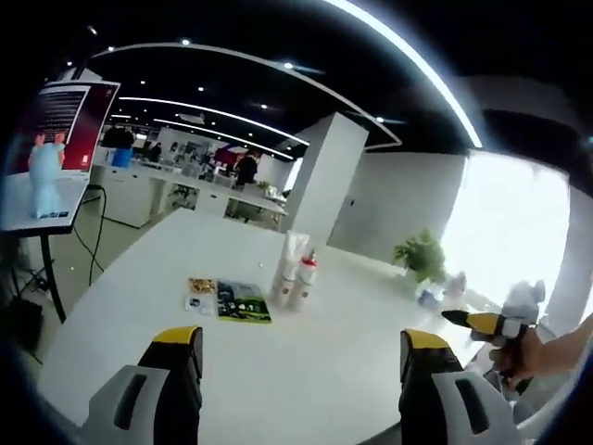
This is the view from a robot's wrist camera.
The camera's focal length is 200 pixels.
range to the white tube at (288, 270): 18 inches
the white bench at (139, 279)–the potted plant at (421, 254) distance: 49 inches
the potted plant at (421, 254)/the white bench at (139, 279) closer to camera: the white bench
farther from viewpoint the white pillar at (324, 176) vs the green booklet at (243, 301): the white pillar
